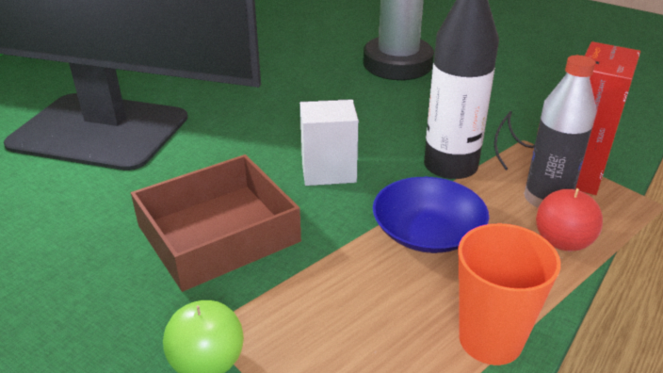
**Question:** What's the range from the camera to the monitor at 102,35?
**Answer:** 84.0 cm.

**Question:** Say which is nearer to the lens: the cup at 494,307 or the bottle at 462,76.
**Answer:** The cup.

**Question:** Please determine how far apart the monitor at 102,35 and the bowl at 428,213 are.
**Answer:** 48.8 cm.

**Question:** how far between the surface at 160,210 and the bottle at 462,76
**Answer:** 40.0 cm.

**Question:** Which is closer to where the photo was taken from, the surface at 62,358 or the bowl at 428,213?
**Answer:** The surface at 62,358.

